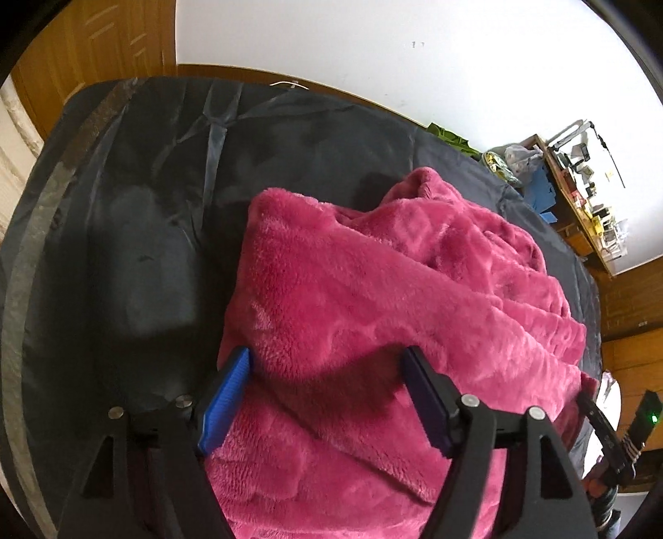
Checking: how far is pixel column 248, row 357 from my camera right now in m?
0.111
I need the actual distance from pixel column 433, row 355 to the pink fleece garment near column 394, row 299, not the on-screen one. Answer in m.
0.034
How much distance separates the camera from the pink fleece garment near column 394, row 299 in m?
0.118
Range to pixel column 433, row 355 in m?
0.113
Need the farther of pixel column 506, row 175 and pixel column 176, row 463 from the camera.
pixel column 506, row 175
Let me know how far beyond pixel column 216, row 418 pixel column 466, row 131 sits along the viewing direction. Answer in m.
1.111
